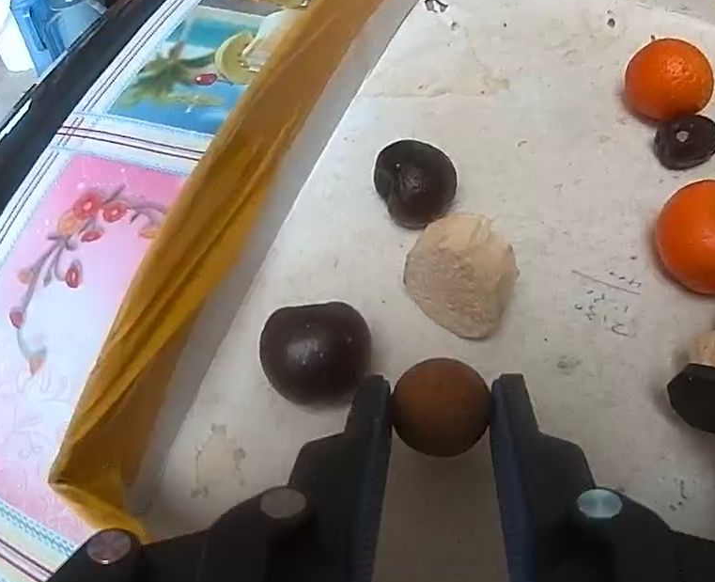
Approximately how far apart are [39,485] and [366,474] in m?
0.107

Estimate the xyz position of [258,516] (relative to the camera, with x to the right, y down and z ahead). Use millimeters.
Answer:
(-15, 33, 79)

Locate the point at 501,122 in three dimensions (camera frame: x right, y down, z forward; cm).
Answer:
(5.2, -6.1, 19.9)

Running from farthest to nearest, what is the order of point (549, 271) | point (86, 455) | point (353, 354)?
point (549, 271) > point (353, 354) > point (86, 455)

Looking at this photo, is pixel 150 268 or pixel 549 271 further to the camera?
pixel 549 271

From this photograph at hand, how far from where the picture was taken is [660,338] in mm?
149

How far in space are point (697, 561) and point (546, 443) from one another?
0.112ft

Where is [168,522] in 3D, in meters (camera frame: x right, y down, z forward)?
(-0.049, 0.058, 0.132)

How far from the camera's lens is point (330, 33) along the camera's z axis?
0.580 feet

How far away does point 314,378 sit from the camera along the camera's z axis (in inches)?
5.27

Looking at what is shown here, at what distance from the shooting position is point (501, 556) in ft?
0.404

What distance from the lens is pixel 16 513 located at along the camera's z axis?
13.3 centimetres

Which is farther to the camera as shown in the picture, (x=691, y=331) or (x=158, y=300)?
(x=691, y=331)

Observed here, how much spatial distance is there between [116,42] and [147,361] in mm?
193

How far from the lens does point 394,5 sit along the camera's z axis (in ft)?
0.712

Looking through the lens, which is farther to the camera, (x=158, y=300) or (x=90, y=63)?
(x=90, y=63)

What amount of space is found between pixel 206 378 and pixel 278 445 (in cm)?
2.8

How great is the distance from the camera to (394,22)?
0.222 m

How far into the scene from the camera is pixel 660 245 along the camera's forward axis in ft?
0.496

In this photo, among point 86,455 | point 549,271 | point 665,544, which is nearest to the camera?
point 665,544

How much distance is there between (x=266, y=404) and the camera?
14.8 cm

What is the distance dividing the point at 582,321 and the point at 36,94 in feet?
0.804

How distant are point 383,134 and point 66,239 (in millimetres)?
119
